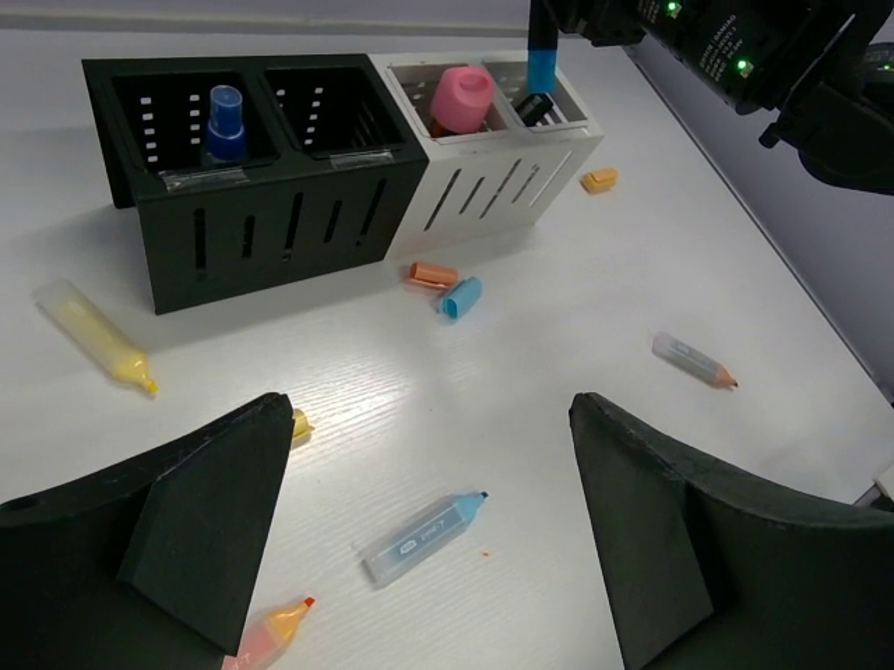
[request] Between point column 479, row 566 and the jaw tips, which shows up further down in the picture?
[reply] Point column 479, row 566 is further down in the picture.
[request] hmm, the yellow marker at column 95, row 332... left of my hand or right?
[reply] From what I can see, left.
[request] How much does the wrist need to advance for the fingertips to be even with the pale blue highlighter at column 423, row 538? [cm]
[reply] Roughly 5.1 centimetres.
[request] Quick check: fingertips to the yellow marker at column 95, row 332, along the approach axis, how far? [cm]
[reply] That'd be 15.3 centimetres.
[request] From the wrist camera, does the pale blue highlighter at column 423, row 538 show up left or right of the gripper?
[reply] Left.
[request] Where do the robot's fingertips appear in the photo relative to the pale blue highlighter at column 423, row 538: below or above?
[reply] In the photo, the robot's fingertips are above the pale blue highlighter at column 423, row 538.
